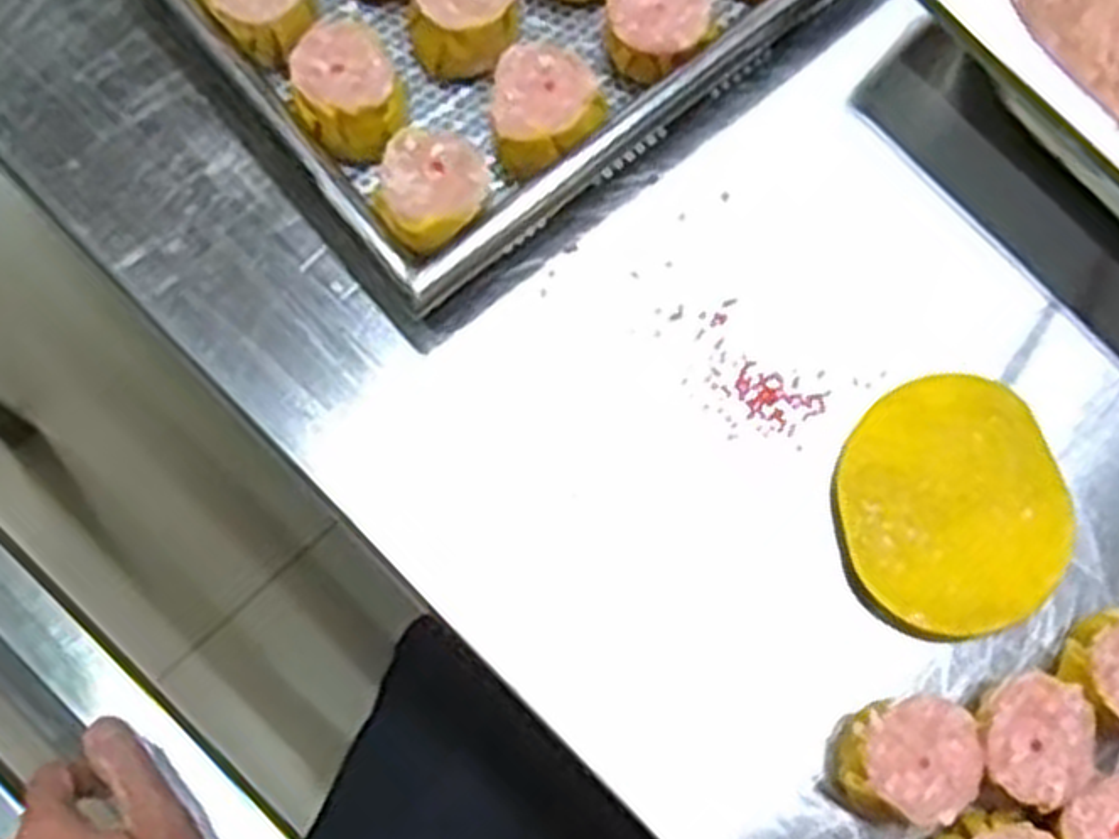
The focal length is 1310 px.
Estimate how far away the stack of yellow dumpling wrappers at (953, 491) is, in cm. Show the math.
Edges: (953, 373), (953, 640)
Physical span ≈ 8.7 cm
Span in the image = 640 - 373 = 267 px
Depth = focal length * physical span / span in the image = 1310 * 8.7 / 267 = 42.7 cm
